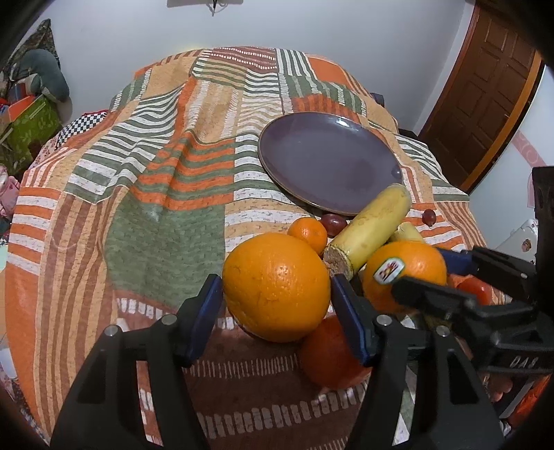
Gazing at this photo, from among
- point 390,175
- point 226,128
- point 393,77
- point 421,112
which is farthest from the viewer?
point 421,112

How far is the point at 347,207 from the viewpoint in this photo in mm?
212

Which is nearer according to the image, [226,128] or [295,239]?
[295,239]

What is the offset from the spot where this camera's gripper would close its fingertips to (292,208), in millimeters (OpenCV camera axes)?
(15, -50, 79)

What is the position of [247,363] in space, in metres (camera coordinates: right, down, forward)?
(-0.021, 0.094, 0.118)

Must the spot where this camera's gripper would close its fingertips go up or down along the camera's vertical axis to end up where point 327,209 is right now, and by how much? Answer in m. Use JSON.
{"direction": "up", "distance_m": 0.049}

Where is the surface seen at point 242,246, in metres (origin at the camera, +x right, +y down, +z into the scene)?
(-0.020, 0.013, 0.118)

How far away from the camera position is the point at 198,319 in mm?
75

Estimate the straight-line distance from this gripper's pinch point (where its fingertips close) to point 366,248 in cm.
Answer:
7.6

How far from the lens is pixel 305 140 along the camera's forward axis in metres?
0.275

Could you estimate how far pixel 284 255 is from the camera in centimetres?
11.0

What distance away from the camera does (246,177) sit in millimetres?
220

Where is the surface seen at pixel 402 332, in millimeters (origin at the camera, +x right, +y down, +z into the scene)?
(47, 41, 62)

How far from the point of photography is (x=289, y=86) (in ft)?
1.320

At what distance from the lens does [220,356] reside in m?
0.119

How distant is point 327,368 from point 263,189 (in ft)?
0.557

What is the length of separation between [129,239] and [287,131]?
0.764ft

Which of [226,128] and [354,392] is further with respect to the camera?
[226,128]

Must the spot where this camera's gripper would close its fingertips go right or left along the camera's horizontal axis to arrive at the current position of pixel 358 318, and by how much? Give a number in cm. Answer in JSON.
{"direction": "right", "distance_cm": 3.3}

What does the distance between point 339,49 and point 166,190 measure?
1.488 m

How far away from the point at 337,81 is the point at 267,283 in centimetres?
58.4

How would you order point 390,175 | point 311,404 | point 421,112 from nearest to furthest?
point 311,404, point 390,175, point 421,112

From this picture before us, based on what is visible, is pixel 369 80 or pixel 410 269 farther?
pixel 369 80

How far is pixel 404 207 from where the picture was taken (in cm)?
17.6

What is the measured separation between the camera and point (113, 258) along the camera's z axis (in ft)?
0.397

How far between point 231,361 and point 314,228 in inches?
4.66

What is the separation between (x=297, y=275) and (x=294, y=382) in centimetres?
8.0
